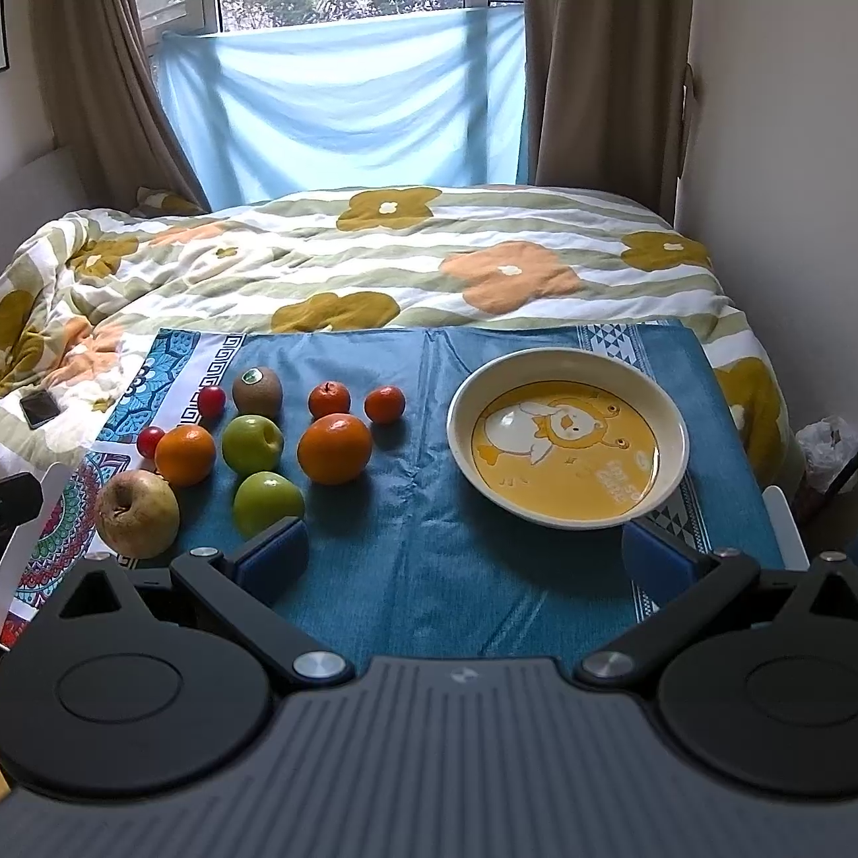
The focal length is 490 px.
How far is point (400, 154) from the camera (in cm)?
156.5
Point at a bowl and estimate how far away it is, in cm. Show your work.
Position in the image: (571, 439)
Edges: (449, 407), (685, 470)
Size in the image = √((685 - 449)² + (470 - 407)²) = 244 px
True size ≈ 20.0 cm
Depth = focal length · true size / size in the image = 490 · 20.0 / 244 = 40.2 cm
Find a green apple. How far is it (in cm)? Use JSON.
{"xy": [266, 499], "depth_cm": 33.1}
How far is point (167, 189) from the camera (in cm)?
150.7
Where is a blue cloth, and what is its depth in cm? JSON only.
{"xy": [402, 99], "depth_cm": 143.8}
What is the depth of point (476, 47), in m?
1.321
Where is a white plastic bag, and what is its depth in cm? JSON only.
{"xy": [827, 442], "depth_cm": 75.0}
